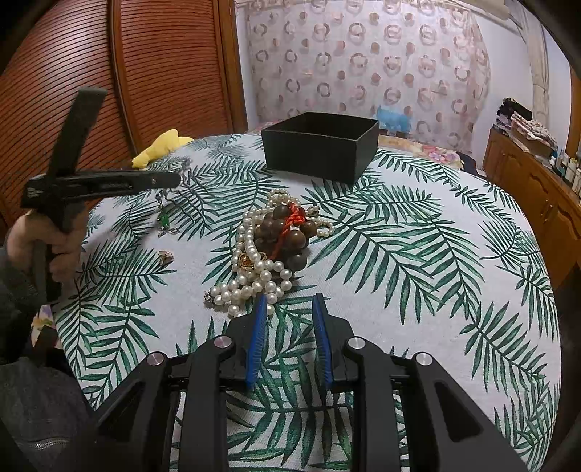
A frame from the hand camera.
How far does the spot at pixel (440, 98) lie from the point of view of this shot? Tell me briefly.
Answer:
The camera is separated from the spot at pixel (440, 98) by 1.287 m.
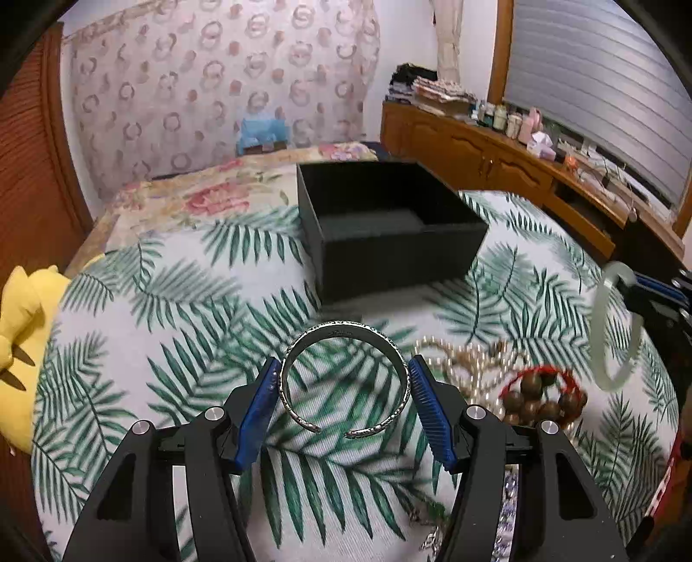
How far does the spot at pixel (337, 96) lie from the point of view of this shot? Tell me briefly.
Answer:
The camera is separated from the spot at pixel (337, 96) by 1.600 m.
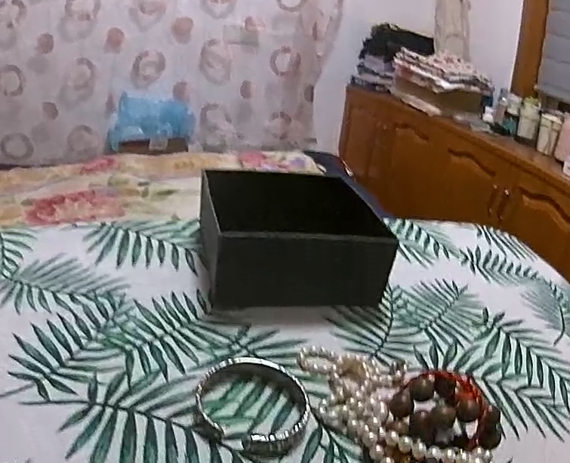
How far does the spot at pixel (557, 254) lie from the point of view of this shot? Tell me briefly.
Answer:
The camera is separated from the spot at pixel (557, 254) by 1.264 m.
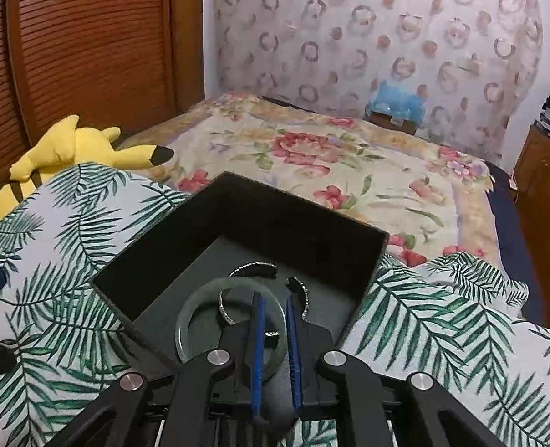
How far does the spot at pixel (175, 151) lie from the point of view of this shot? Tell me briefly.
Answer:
The camera is separated from the spot at pixel (175, 151) by 0.881 m.
